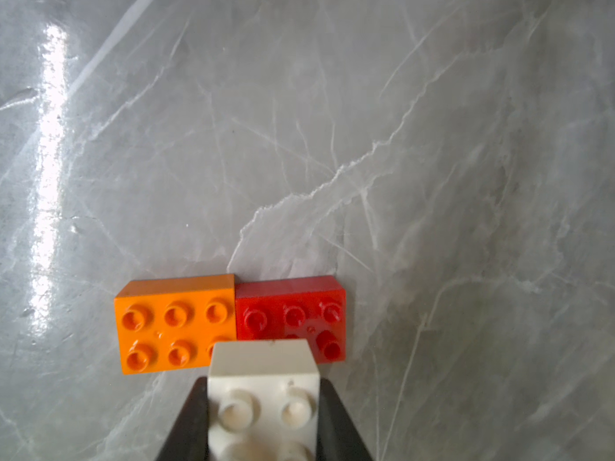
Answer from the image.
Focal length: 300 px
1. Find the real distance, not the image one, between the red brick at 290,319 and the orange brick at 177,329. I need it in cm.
4.7 cm
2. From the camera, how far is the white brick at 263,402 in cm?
8.2 cm
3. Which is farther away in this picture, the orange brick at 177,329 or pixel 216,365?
the orange brick at 177,329
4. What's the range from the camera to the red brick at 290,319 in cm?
12.7 cm
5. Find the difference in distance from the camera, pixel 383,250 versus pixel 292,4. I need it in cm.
3.1 cm
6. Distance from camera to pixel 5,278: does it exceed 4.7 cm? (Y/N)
Y
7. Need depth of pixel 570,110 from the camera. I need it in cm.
17.0 cm
